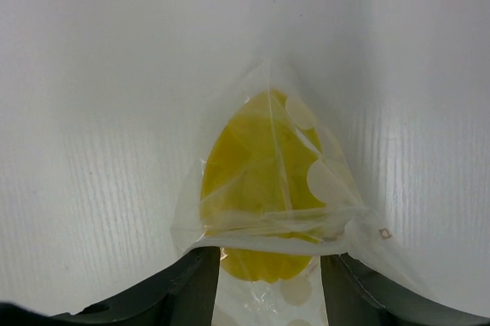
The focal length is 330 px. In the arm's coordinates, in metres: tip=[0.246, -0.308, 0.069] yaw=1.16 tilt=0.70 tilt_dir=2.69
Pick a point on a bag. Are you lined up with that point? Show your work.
Bag: pixel (271, 196)
Where the gripper would land if lowered straight down: (268, 247)
Error right in the picture ≈ 0.001 m
Error up in the picture ≈ 0.022 m
Picture right, in the arm's axes = (cos(yaw), sin(yaw)) = (cos(1.16), sin(1.16)) = (0.399, 0.917)
Picture up, in the arm's axes = (-sin(yaw), cos(yaw)) = (-0.917, 0.399)
Move = error right * picture right + error up * picture up = 0.001 * (0.399, 0.917) + 0.022 * (-0.917, 0.399) = (-0.020, 0.010) m
Target = tip + move = (0.246, -0.308) + (-0.020, 0.010) = (0.226, -0.298) m
Length of the move = sqrt((-0.020)^2 + 0.010^2) = 0.022 m
Lined up (within 0.02 m)? 0.022 >= 0.02, so no
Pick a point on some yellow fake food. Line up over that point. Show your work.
Yellow fake food: pixel (261, 157)
Where the gripper would land if lowered straight down: (268, 247)
Error right in the picture ≈ -0.003 m
Error up in the picture ≈ 0.039 m
Picture right, in the arm's axes = (cos(yaw), sin(yaw)) = (cos(1.16), sin(1.16)) = (0.399, 0.917)
Picture up, in the arm's axes = (-sin(yaw), cos(yaw)) = (-0.917, 0.399)
Move = error right * picture right + error up * picture up = -0.003 * (0.399, 0.917) + 0.039 * (-0.917, 0.399) = (-0.037, 0.013) m
Target = tip + move = (0.246, -0.308) + (-0.037, 0.013) = (0.209, -0.295) m
Length of the move = sqrt((-0.037)^2 + 0.013^2) = 0.039 m
Lined up to begin with (within 0.02 m)? 0.039 >= 0.02, so no
